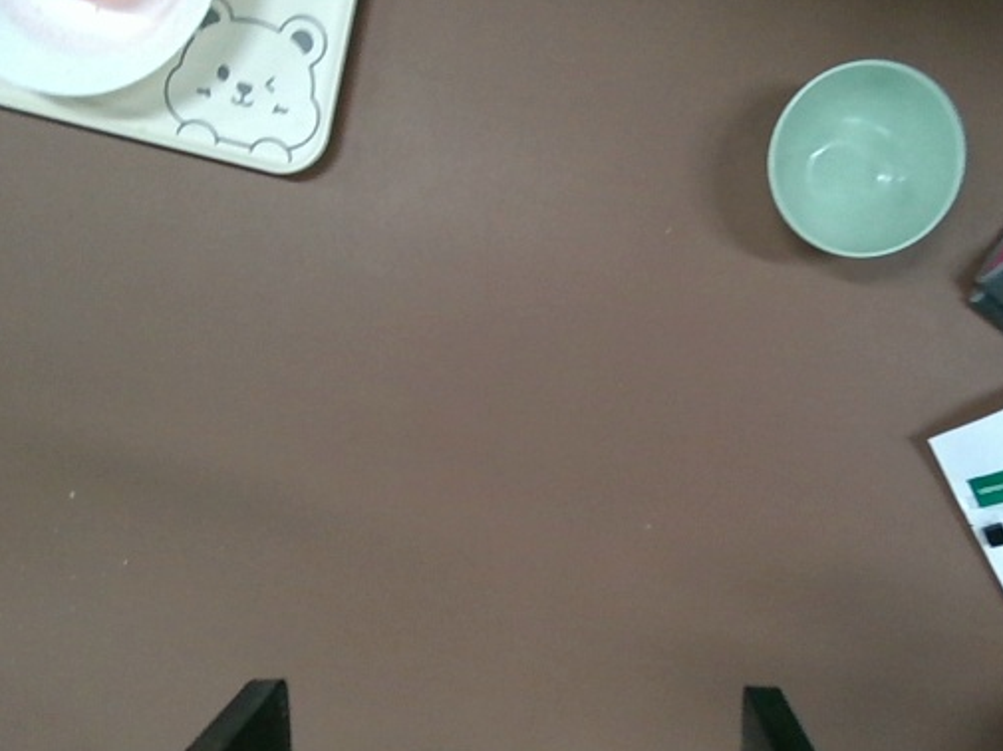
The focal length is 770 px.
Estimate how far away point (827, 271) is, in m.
0.54
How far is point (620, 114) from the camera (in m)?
0.54
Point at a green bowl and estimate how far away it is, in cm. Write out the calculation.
Location: (866, 157)
Opposite edges: (769, 158), (964, 158)
Span in the image = 964 - 769 = 195 px
True span: about 11.9 cm
Depth = focal length * true span / span in the image = 770 * 11.9 / 195 = 47.0 cm
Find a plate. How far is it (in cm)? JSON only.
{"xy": [54, 38], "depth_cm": 55.3}
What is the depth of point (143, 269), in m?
0.57
